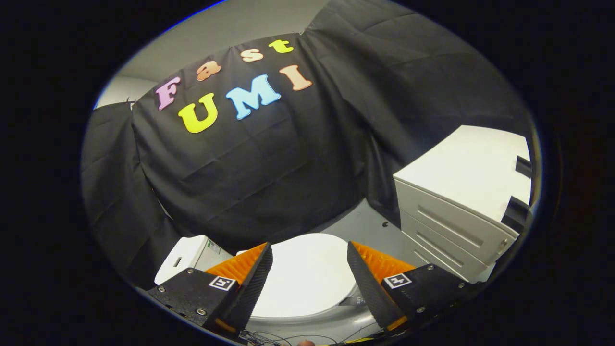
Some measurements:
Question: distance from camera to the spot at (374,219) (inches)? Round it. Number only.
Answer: 40

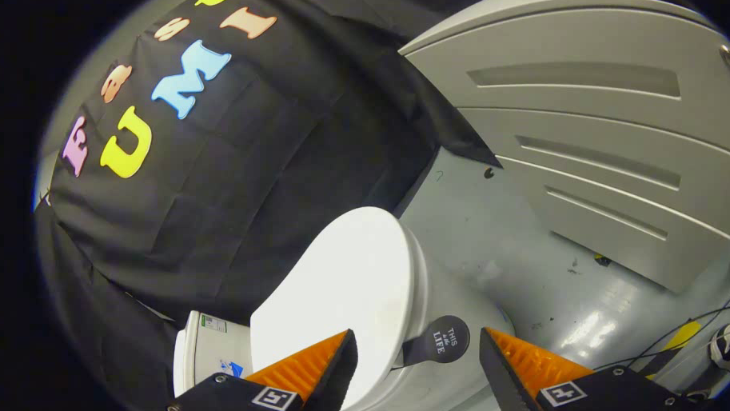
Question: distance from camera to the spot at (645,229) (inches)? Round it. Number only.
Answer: 7

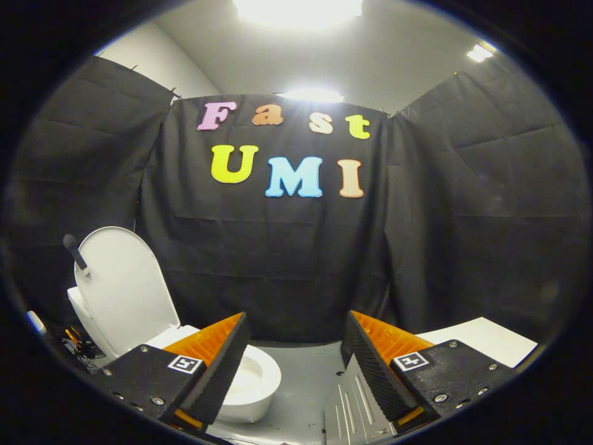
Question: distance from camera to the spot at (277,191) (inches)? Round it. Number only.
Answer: 49

